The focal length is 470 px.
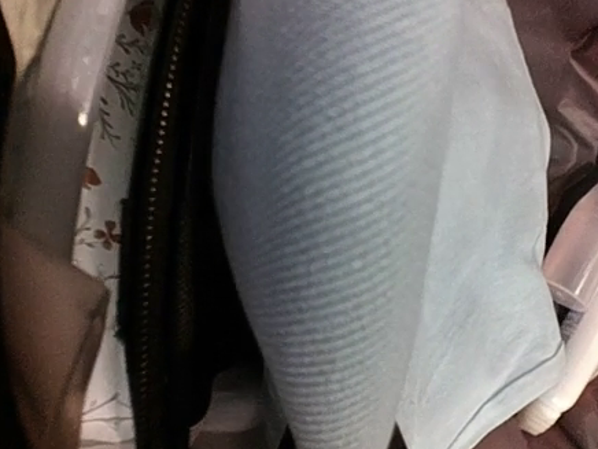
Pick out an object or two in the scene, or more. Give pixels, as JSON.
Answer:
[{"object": "clear bottle", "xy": [589, 260]}]

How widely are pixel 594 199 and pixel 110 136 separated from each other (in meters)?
0.31

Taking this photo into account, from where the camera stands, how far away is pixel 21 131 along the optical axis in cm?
8.0

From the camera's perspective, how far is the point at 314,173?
0.06 m

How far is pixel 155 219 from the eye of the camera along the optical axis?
86 mm

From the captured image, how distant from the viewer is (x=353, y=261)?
6.1 cm

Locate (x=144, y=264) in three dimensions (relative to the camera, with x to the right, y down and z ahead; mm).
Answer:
(-30, 8, 86)

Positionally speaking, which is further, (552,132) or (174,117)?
(552,132)

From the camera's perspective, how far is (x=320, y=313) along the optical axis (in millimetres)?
63

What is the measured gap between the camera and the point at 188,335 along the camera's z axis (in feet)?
0.30

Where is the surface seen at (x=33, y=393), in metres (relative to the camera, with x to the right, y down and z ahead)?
(-0.046, 0.029, 0.068)

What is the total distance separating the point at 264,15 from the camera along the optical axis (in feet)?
0.20

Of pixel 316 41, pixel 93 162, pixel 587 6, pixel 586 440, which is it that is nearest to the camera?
pixel 316 41

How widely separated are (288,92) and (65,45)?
0.186 feet

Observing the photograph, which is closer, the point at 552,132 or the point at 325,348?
the point at 325,348

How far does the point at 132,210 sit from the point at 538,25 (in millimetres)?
324

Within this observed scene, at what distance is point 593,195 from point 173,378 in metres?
0.32

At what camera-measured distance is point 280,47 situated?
59 mm
